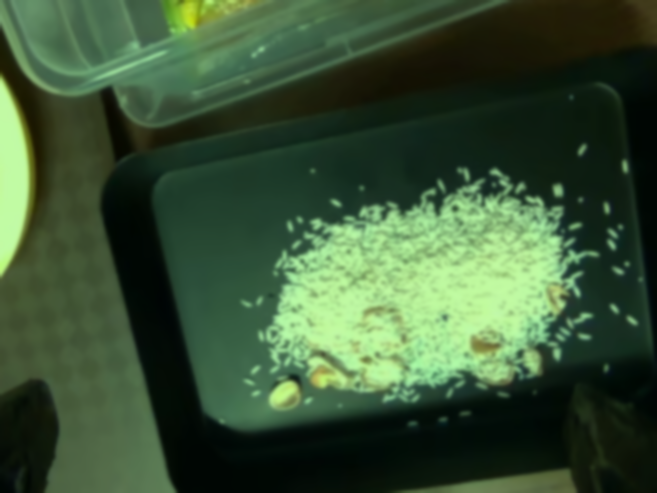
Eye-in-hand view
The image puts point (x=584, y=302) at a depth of 275 mm.
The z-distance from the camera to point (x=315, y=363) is 283 mm.
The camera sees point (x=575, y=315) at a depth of 276 mm.
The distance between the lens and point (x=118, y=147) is 272 mm.
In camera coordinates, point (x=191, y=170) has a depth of 272 mm.
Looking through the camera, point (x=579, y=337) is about 278 mm away.
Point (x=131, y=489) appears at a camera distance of 301 mm.
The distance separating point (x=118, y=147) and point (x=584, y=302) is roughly 260 mm.
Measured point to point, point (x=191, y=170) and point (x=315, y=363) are 124 mm apart.
